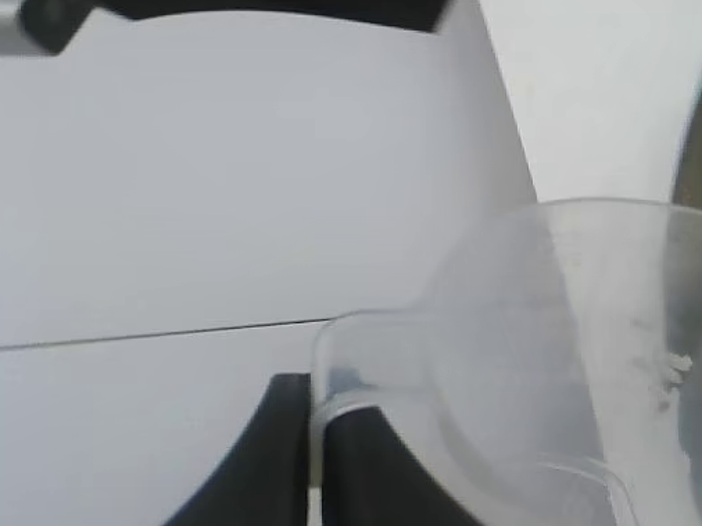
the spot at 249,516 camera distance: 7.7 centimetres
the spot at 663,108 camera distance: 36.2 centimetres
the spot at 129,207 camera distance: 52.3 centimetres
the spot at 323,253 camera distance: 55.4 centimetres
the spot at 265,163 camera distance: 56.9 centimetres
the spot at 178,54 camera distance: 58.3 centimetres
